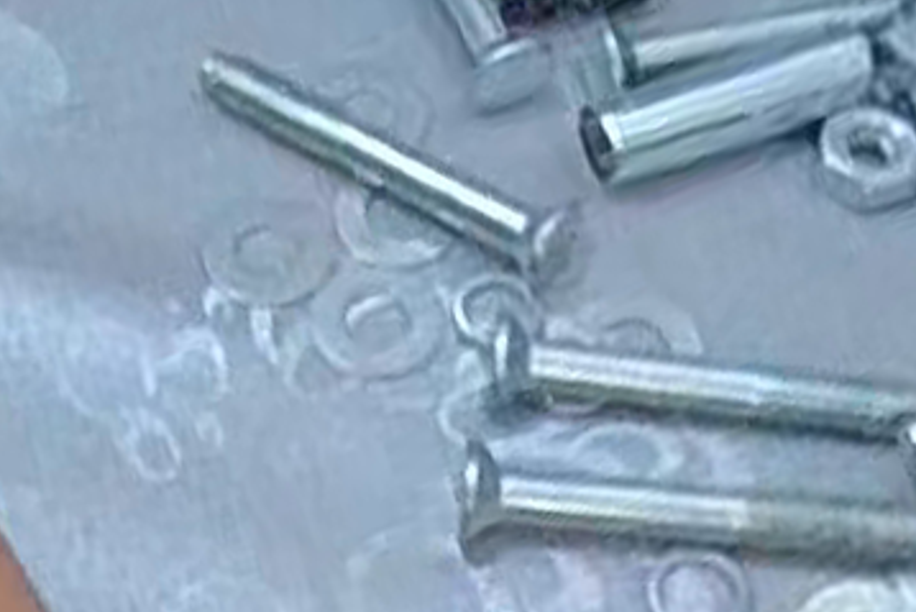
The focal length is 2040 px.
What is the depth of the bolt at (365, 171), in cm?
26.4
